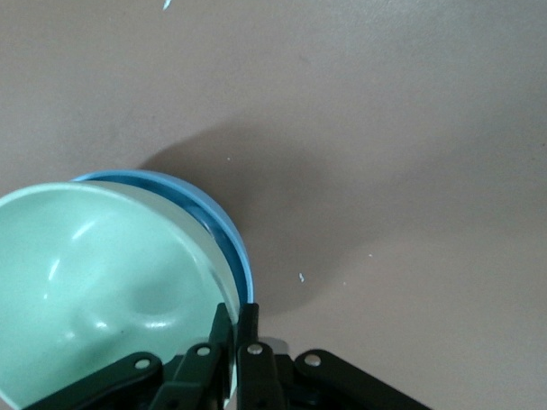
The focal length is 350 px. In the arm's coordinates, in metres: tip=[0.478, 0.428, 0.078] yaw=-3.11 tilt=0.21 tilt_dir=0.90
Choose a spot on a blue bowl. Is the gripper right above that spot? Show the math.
Blue bowl: pixel (175, 189)
Where the gripper would land: (247, 290)
Gap right in the image: about -0.038 m
Gap up in the image: about 0.055 m
Image right, in the arm's axes = (cos(yaw), sin(yaw)) = (cos(-3.11), sin(-3.11)) = (-1.000, -0.032)
Image up, in the arm's axes = (-sin(yaw), cos(yaw)) = (0.032, -1.000)
Move = gap right * image right + gap up * image up = -0.038 * (-1.000, -0.032) + 0.055 * (0.032, -1.000) = (0.040, -0.054) m
Goal = tip + move = (0.478, 0.428) + (0.040, -0.054) = (0.518, 0.374) m
Distance to move = sqrt(0.040^2 + (-0.054)^2) = 0.067 m
Lined up (within 0.02 m)? 0.067 >= 0.02, so no
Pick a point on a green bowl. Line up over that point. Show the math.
Green bowl: pixel (93, 274)
Where the gripper would land: (247, 290)
Gap right in the image: about -0.088 m
Gap up in the image: about 0.007 m
Image right, in the arm's axes = (cos(yaw), sin(yaw)) = (cos(-3.11), sin(-3.11)) = (-1.000, -0.032)
Image up, in the arm's axes = (-sin(yaw), cos(yaw)) = (0.032, -1.000)
Move = gap right * image right + gap up * image up = -0.088 * (-1.000, -0.032) + 0.007 * (0.032, -1.000) = (0.088, -0.004) m
Goal = tip + move = (0.478, 0.428) + (0.088, -0.004) = (0.566, 0.424) m
Distance to move = sqrt(0.088^2 + (-0.004)^2) = 0.088 m
Lined up to begin with (within 0.02 m)? 0.088 >= 0.02, so no
